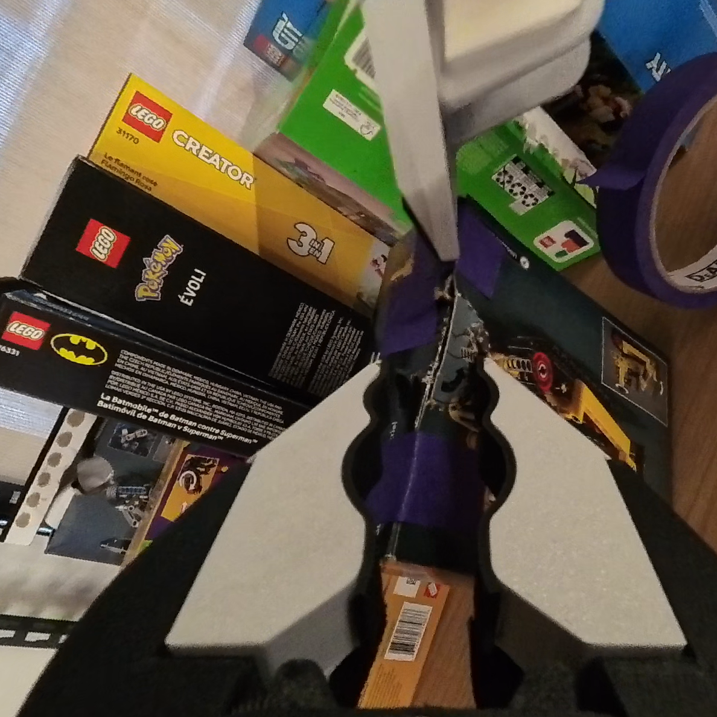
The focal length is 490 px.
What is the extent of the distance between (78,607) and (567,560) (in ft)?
2.167

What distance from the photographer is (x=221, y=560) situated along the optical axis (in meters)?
0.077

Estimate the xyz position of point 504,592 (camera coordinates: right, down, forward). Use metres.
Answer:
(0.021, 0.034, 0.064)

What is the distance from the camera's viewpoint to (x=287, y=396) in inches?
13.42

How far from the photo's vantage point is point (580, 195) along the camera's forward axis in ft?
0.885

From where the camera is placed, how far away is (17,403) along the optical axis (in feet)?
1.813

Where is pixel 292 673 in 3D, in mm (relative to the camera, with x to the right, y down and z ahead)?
(-8, 39, 58)

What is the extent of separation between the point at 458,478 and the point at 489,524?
0.168 feet

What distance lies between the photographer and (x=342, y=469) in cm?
9.2

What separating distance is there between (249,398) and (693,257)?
26.7cm

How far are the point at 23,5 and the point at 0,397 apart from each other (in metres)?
0.375

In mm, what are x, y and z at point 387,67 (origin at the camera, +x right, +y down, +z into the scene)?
(9, -72, 131)

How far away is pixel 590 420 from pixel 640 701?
13.2cm

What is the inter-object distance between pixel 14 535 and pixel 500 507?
468 millimetres

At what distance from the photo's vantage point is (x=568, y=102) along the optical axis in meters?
0.285

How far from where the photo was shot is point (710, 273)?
20.7cm

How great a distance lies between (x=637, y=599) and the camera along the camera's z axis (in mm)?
60

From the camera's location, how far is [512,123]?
9.72 inches
